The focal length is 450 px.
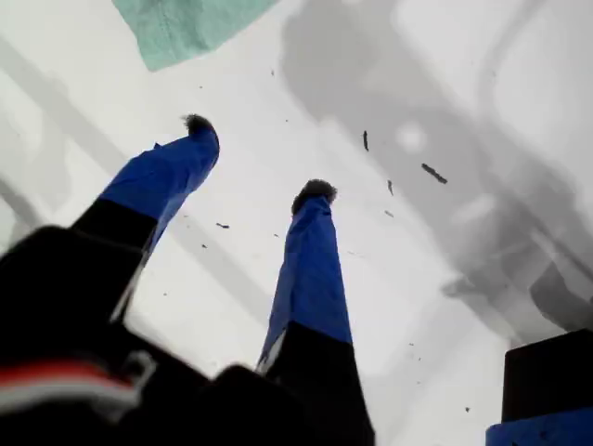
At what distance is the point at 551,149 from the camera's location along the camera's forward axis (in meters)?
0.191

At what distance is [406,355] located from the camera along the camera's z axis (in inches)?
11.18

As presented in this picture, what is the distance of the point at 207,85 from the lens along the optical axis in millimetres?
257

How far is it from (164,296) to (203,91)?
190 mm

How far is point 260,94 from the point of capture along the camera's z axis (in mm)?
244

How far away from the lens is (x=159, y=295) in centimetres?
38.3

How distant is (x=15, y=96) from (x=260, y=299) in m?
0.239

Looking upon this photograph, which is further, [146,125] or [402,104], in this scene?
[146,125]

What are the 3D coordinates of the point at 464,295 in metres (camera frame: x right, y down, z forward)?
(0.090, 0.039, 0.245)

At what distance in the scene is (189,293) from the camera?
0.362m

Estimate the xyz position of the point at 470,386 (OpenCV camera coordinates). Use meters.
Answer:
(0.103, 0.097, 0.272)

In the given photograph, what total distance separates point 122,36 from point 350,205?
0.165 m

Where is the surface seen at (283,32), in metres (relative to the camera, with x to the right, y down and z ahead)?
(-0.006, -0.092, 0.221)

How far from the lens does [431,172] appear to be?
221 mm

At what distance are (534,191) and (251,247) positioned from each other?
171 millimetres

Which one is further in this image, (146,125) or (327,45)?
(146,125)

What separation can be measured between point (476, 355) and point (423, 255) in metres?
0.068

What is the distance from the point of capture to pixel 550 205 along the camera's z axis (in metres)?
0.202

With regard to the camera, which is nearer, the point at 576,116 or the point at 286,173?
the point at 576,116

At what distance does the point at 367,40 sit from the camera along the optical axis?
205mm
